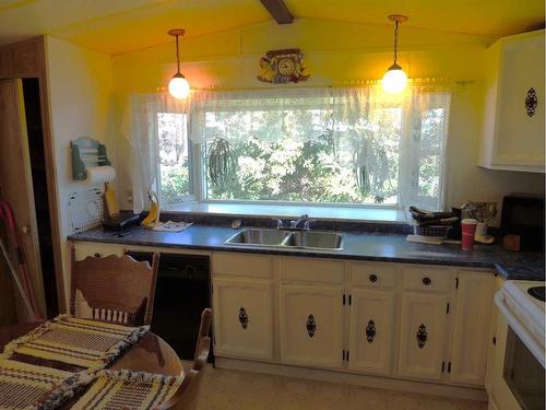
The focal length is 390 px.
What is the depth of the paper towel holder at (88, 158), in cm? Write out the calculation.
Opposite edges: (83, 136), (83, 180)
Actual span: about 30.0 cm
Span in pixels = 180 - 136 = 44 px
Distance = focal length * actual span / span in pixels = 390 * 30.0 / 44 = 265.9 cm
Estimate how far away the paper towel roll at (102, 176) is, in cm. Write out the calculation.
Opposite edges: (86, 175), (115, 174)
Actual span: about 20.1 cm
Span in pixels = sqrt((115 - 86)^2 + (175 - 174)^2) = 29 px
Distance = focal length * actual span / span in pixels = 390 * 20.1 / 29 = 270.3 cm
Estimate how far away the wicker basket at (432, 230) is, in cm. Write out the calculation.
Opposite edges: (413, 230), (449, 231)
Actual span: about 21.5 cm
Span in pixels = sqrt((449 - 413)^2 + (231 - 230)^2) = 36 px
Distance = focal length * actual span / span in pixels = 390 * 21.5 / 36 = 232.9 cm
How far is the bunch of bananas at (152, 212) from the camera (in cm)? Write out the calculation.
Opposite edges: (154, 193), (146, 227)
Actual span: about 25.7 cm
Span in pixels = sqrt((154 - 146)^2 + (227 - 193)^2) = 35 px
Distance = focal length * actual span / span in pixels = 390 * 25.7 / 35 = 286.4 cm
